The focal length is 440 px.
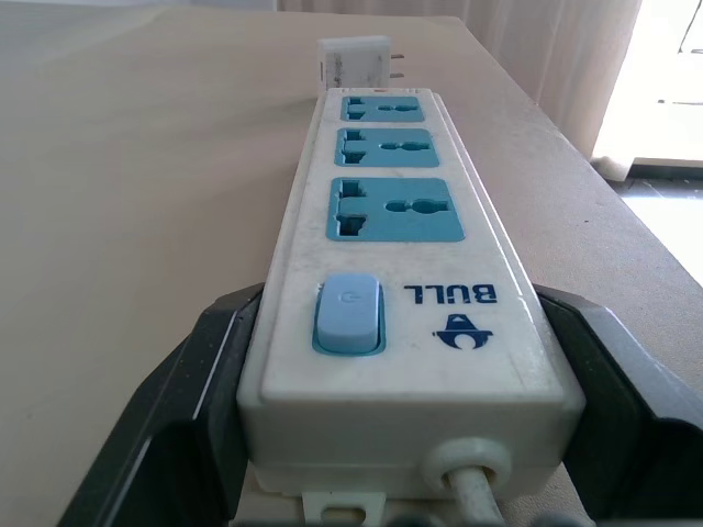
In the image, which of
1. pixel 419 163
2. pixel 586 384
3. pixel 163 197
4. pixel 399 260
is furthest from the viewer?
pixel 163 197

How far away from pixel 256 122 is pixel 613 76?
3.613 feet

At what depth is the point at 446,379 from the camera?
69 mm

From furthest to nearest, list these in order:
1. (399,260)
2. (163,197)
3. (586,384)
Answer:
(163,197)
(399,260)
(586,384)

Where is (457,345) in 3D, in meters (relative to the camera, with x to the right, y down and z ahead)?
(0.018, 0.014, 0.074)

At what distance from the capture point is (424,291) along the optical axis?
8.4cm

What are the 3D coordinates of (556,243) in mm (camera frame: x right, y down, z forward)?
(76, -8, 159)

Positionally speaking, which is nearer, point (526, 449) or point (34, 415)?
point (526, 449)

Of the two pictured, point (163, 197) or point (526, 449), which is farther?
point (163, 197)

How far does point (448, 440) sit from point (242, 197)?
13.6 centimetres

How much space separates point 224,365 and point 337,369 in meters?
0.018

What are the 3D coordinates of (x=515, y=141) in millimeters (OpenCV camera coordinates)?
(91, -68, 236)

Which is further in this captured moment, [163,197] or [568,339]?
[163,197]

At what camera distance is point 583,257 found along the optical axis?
153mm

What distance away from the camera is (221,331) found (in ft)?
0.243

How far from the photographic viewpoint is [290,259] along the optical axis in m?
0.095

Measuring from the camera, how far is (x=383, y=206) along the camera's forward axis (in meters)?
0.112

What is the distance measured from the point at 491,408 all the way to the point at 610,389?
17 millimetres

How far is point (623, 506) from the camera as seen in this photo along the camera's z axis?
6.4 cm

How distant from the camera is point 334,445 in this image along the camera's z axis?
7.3cm

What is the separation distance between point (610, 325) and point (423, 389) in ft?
0.108

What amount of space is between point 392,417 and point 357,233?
0.051 metres

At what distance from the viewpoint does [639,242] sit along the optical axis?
16.2 cm
